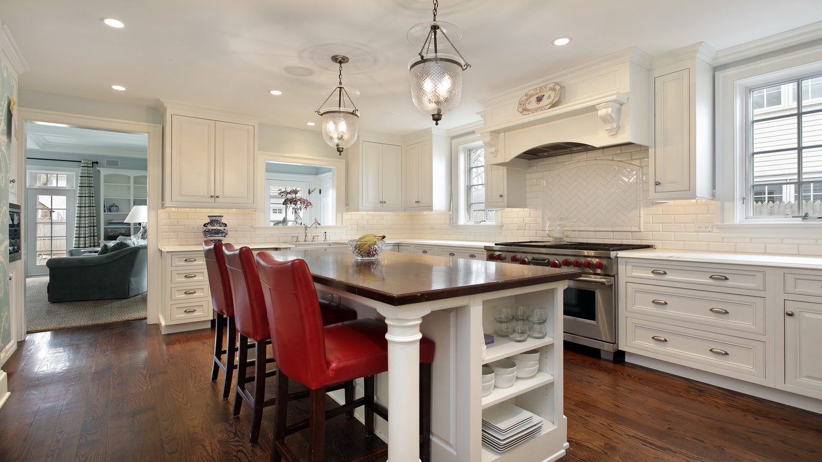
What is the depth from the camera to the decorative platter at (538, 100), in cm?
364.8
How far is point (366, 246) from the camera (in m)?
2.57
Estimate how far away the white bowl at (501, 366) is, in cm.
186.6
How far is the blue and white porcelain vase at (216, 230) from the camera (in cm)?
473.4
